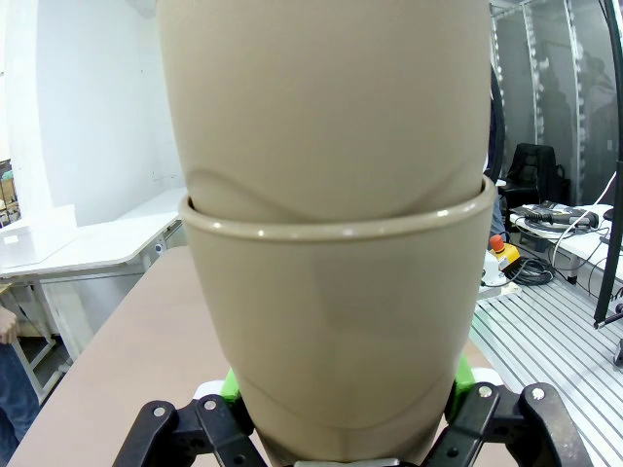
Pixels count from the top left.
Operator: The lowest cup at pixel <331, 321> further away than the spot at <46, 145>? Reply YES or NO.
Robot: NO.
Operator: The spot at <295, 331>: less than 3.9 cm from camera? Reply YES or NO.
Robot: NO.
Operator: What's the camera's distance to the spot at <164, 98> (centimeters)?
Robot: 301.2 cm.
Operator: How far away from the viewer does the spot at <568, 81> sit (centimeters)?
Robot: 219.6 cm.
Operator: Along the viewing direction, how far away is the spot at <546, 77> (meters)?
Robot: 2.412 m.
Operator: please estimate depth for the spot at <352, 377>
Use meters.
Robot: 0.075 m.
